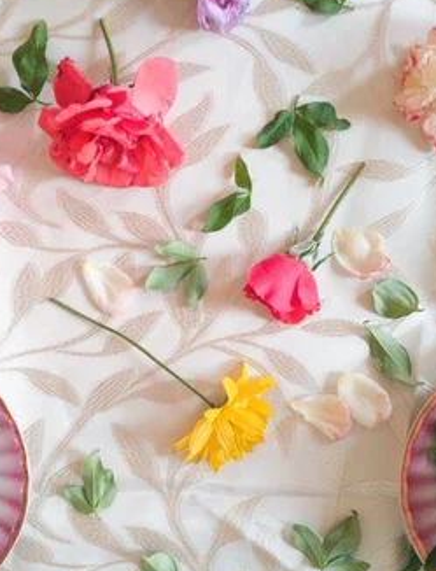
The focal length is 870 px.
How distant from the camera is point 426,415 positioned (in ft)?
2.21

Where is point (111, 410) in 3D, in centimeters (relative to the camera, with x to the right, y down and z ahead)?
(-9, 10, 70)

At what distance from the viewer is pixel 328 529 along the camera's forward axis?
27.6 inches

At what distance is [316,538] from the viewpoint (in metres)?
0.70

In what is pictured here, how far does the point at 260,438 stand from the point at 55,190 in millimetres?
260

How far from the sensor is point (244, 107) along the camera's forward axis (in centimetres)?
71

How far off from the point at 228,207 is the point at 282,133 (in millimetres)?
74

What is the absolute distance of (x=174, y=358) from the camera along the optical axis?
705 millimetres

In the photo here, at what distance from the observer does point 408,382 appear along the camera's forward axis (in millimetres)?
701

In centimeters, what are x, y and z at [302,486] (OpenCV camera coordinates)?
(7, 16, 70)

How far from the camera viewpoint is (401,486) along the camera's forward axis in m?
0.68

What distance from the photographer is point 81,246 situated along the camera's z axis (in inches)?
27.9

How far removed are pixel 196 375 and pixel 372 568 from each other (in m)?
0.21

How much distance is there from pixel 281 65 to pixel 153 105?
0.11m

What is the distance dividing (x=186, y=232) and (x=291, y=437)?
187 mm

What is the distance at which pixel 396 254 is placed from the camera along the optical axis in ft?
2.33

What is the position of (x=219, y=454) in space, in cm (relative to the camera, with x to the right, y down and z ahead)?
(0, 13, 67)

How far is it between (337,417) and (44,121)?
0.32 m
